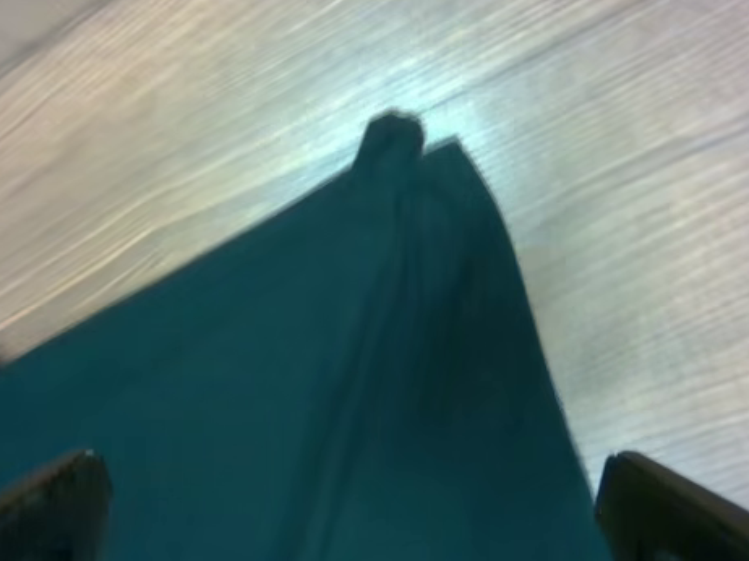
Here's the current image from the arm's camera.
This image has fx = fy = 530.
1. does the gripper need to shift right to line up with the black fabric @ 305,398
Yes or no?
no
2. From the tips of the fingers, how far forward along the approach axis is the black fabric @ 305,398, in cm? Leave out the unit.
22.2
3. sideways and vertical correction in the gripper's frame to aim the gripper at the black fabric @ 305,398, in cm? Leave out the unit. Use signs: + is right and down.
-3.4, 14.7
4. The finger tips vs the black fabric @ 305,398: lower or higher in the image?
lower
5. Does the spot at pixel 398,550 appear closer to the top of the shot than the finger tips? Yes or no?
no
